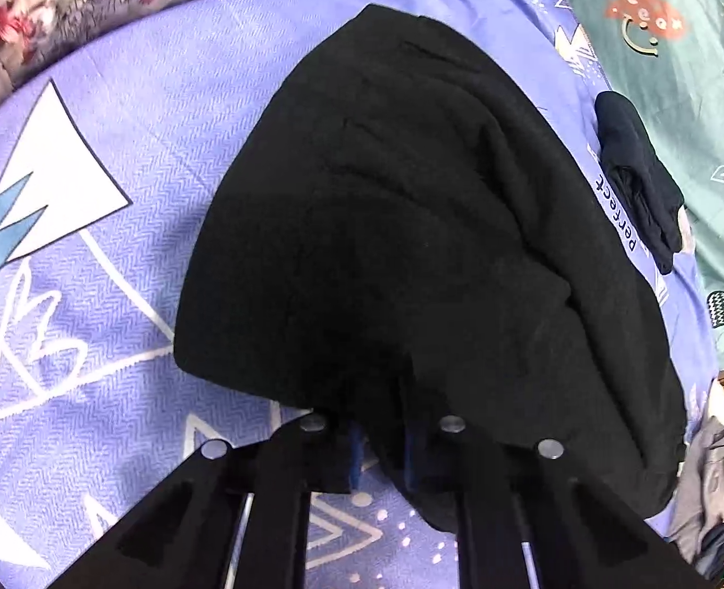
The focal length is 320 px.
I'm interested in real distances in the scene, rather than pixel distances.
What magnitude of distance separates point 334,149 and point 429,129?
5.0cm

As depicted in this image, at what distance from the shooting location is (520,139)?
0.145 meters

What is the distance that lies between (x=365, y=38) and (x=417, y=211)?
0.116m

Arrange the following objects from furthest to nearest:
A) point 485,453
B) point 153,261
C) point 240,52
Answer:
point 240,52 → point 153,261 → point 485,453

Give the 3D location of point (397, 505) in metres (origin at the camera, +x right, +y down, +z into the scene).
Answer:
(0.014, 0.094, 0.120)

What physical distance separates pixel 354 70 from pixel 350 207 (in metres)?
0.080

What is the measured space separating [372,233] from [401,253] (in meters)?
0.014

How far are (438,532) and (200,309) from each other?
0.145 m

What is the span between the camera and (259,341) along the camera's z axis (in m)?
0.098

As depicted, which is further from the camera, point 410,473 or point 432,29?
point 432,29

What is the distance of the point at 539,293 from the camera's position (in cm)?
14.7

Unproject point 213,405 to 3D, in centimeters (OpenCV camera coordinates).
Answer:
(-5.1, 3.8, 9.8)

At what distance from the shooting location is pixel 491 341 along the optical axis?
0.131 meters

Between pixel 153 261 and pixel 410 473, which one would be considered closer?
pixel 410 473

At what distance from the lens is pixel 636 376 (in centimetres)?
16.3

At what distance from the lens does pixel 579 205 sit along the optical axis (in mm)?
157

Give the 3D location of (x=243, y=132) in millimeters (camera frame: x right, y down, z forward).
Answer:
(-54, -71, 123)

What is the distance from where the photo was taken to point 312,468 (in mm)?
69

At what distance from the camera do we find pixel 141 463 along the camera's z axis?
0.078m

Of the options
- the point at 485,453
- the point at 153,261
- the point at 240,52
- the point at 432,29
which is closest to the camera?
the point at 485,453

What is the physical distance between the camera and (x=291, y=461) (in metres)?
0.067

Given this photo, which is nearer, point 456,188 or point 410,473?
point 410,473
